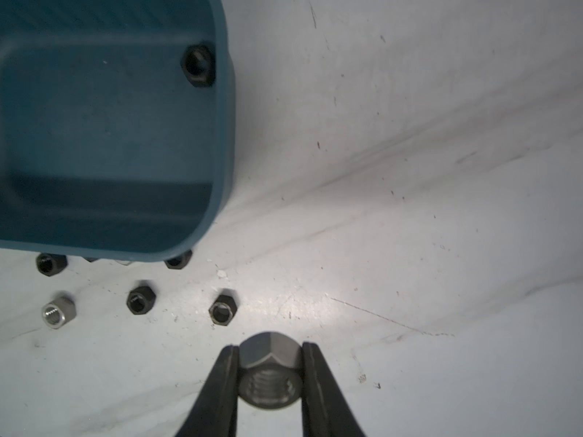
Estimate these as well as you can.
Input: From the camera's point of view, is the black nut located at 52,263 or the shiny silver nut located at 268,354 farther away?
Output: black nut
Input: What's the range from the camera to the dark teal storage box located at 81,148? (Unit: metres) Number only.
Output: 0.211
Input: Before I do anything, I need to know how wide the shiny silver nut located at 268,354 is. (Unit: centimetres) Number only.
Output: 2.1
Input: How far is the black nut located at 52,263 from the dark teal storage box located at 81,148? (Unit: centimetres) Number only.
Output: 10.1
